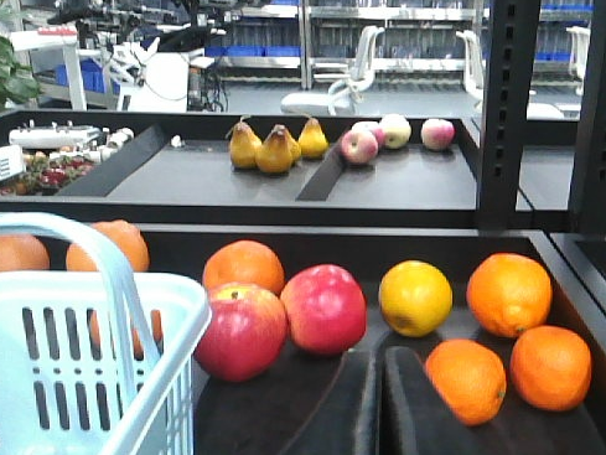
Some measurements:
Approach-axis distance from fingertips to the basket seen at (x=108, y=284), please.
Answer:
about 7.5 inches
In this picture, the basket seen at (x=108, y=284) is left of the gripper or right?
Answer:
left
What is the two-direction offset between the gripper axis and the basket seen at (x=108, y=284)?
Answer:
5.6 inches to the left, then 2.4 inches down
